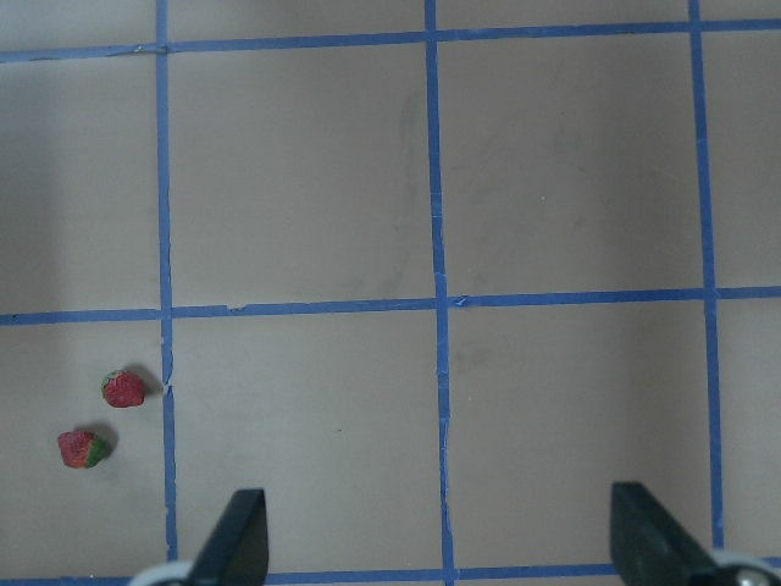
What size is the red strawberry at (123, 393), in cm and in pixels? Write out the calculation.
Actual size: about 3.1 cm
Opposite edges: (123, 370), (123, 407)
Size in the image = 407 - 370 = 37 px
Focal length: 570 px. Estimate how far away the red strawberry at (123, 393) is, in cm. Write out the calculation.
Distance from the camera = focal length * actual size / size in the image = 570 * 3.1 / 37 = 47.8 cm
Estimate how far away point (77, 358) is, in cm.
50.1
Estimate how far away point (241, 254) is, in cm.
50.2
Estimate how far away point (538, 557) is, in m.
0.50
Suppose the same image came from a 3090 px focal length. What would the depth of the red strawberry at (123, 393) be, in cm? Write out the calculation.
Distance from the camera = focal length * actual size / size in the image = 3090 * 3.1 / 37 = 258.9 cm
